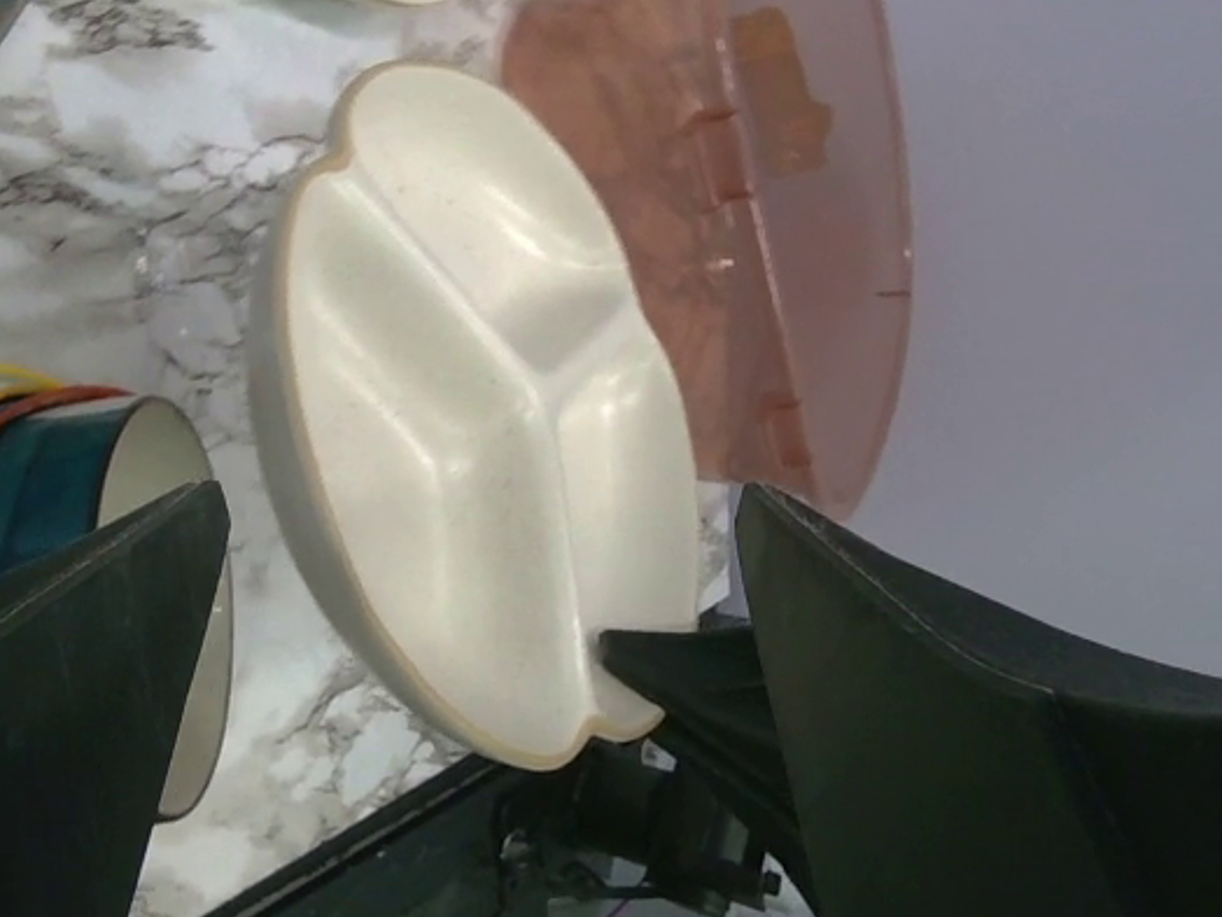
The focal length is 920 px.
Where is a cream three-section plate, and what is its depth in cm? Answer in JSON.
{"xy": [467, 402], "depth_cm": 26.7}
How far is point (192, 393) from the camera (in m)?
0.39
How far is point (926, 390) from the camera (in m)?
0.79
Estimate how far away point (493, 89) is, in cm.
29.2
